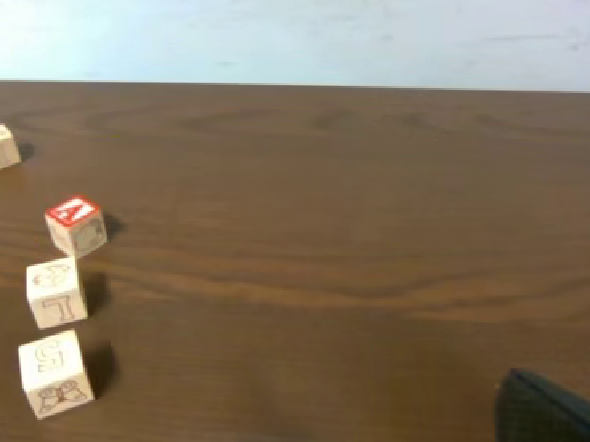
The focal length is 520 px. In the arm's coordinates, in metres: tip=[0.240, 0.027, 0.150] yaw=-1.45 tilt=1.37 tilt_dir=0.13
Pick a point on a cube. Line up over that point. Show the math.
Cube: pixel (55, 381)
Spot straight below the gripper: below the image
Error right in the image: about -0.098 m
Error up in the image: about 0.107 m
Image right, in the arm's axes = (cos(yaw), sin(yaw)) = (cos(-1.45), sin(-1.45)) = (0.121, -0.993)
Image up, in the arm's axes = (-sin(yaw), cos(yaw)) = (0.993, 0.121)
Move = error right * image right + error up * image up = -0.098 * (0.121, -0.993) + 0.107 * (0.993, 0.121) = (0.094, 0.110) m
Target = tip + move = (0.240, 0.027) + (0.094, 0.110) = (0.334, 0.137) m
Distance to move = sqrt(0.094^2 + 0.110^2) = 0.145 m
Lined up before moving (within 0.02 m)? 0.145 >= 0.02, so no
